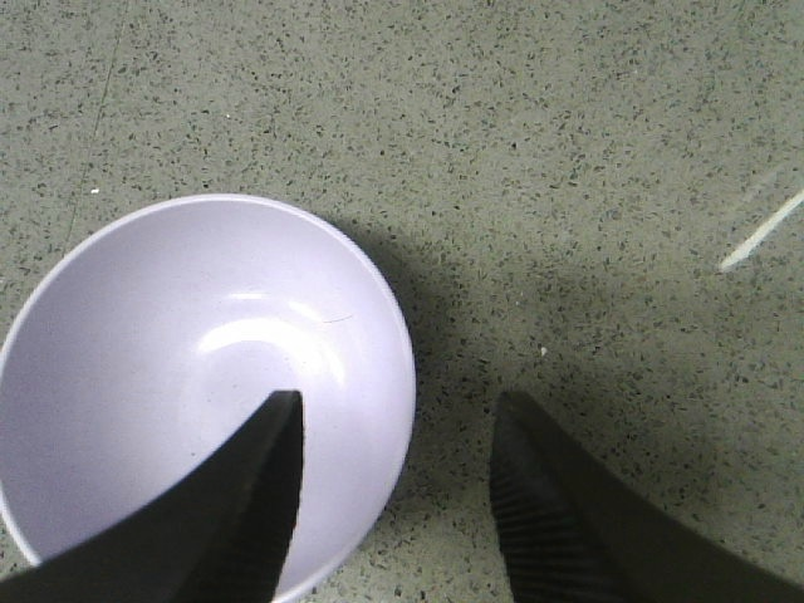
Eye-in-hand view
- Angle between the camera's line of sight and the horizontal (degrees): 73
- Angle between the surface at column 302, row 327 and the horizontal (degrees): 28
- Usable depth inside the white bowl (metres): 0.048
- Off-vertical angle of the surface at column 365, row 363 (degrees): 30
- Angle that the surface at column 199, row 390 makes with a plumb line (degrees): 81
